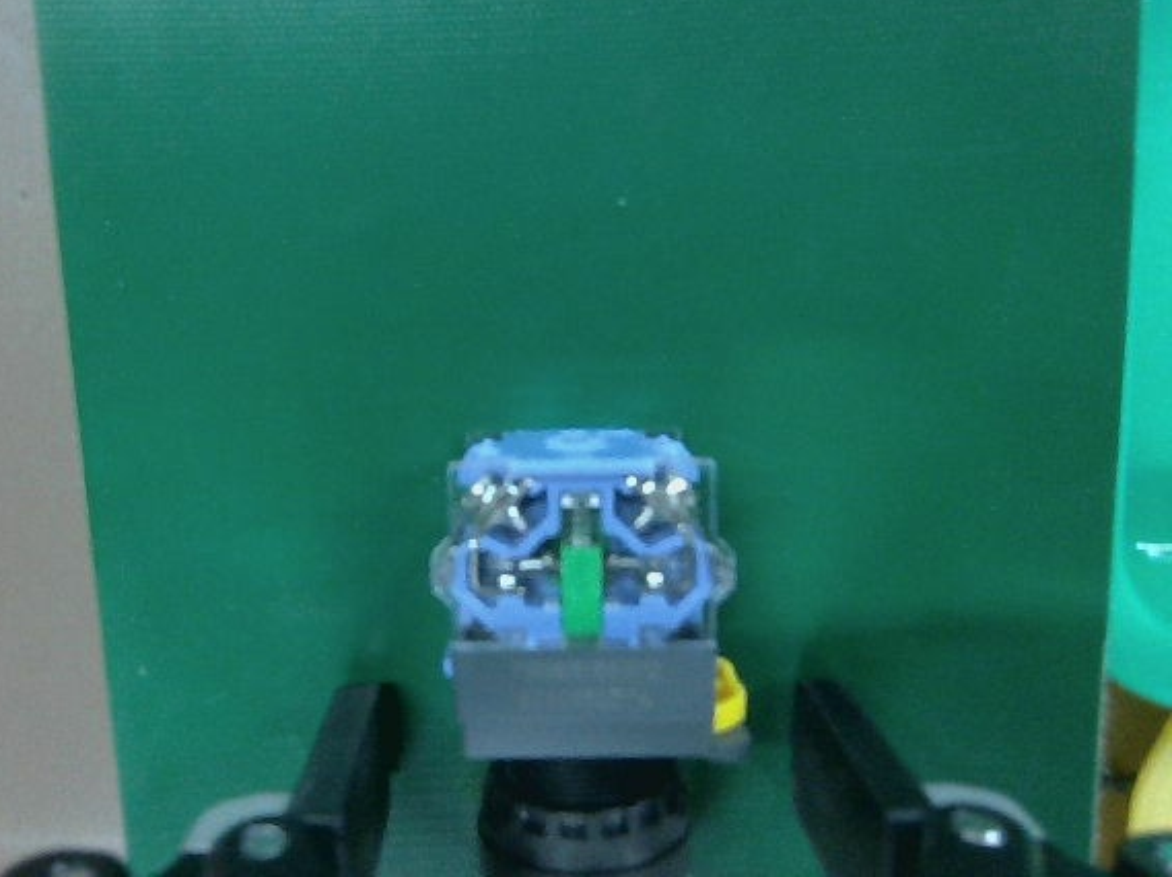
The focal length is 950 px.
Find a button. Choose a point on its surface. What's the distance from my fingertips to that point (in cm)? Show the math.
Where the fingertips would meet: at (589, 734), depth ~ 16.0 cm
Button: at (581, 587), depth ~ 12.1 cm
Forward = object depth - fingertip depth = 12.1 - 16.0 = -3.9 cm
Right of the fingertips ~ -0.4 cm
Down from the fingertips ~ -3.3 cm
Total distance = sqrt(forward**2 + right**2 + down**2) = sqrt((-3.9)**2 + (-0.4)**2 + (-3.3)**2) = 5.1 cm
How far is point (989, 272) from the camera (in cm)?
13.2
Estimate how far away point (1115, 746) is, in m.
0.202
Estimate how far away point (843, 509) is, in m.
0.138
